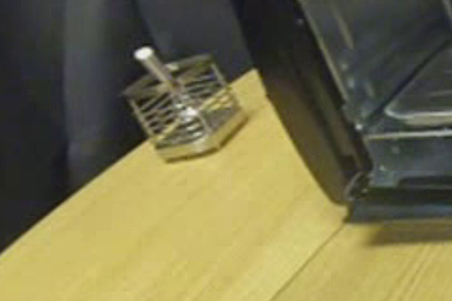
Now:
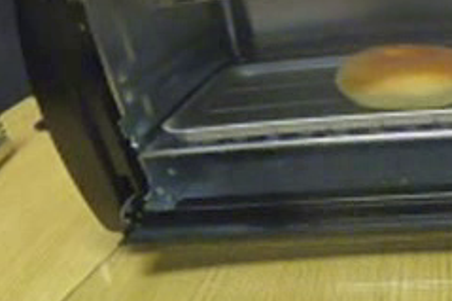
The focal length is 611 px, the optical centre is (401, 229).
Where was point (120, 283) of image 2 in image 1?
[341, 253]
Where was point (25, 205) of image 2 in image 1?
[257, 173]
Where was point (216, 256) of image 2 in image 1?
[433, 233]
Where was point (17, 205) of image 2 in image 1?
[250, 172]
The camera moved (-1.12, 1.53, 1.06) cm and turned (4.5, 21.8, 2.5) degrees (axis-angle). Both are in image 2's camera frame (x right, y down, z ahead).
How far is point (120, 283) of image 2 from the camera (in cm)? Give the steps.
In image 1: (341, 253)
Lens distortion: too large to triangulate
Estimated depth ≈ 32.5 cm
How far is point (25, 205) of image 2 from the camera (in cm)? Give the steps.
In image 1: (257, 173)
Lens distortion: too large to triangulate
Estimated depth ≈ 43.6 cm
